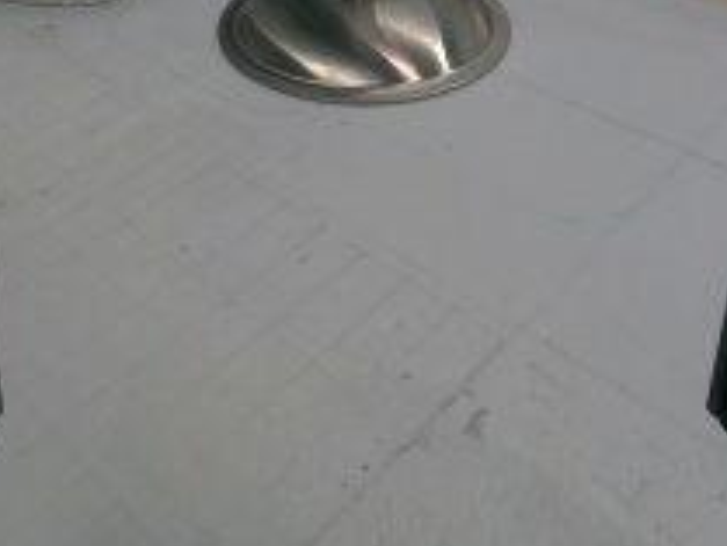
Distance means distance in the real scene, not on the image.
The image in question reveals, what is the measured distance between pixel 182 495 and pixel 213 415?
0.087 ft

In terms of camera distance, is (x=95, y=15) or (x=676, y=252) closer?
(x=676, y=252)

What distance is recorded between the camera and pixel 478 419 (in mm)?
227

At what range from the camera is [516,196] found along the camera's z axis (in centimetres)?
29.6

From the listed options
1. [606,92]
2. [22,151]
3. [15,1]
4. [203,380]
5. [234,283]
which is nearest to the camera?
[203,380]

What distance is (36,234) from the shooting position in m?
0.273

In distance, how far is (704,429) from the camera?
22.8 centimetres

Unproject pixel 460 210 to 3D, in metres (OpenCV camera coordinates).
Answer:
(0.035, -0.024, 0.289)

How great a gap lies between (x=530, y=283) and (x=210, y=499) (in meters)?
0.128

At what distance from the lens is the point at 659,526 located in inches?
8.15

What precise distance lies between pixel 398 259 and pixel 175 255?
0.261ft

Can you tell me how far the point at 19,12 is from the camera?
395 mm

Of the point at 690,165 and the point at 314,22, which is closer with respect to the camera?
the point at 690,165

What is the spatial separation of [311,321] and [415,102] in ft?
0.440

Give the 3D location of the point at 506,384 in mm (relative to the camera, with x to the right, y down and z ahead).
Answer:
(42, 33, 236)

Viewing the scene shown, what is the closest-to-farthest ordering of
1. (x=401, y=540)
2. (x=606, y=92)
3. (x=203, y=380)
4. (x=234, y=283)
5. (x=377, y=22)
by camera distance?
(x=401, y=540) → (x=203, y=380) → (x=234, y=283) → (x=606, y=92) → (x=377, y=22)

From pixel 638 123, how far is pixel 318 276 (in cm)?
16.0

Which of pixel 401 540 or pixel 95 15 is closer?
pixel 401 540

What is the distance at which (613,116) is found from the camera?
13.14 inches

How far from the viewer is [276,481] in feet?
0.689

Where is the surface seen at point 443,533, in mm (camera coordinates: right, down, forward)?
(20, 67, 203)

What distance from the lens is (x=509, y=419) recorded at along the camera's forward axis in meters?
0.227

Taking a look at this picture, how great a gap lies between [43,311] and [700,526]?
0.205 metres
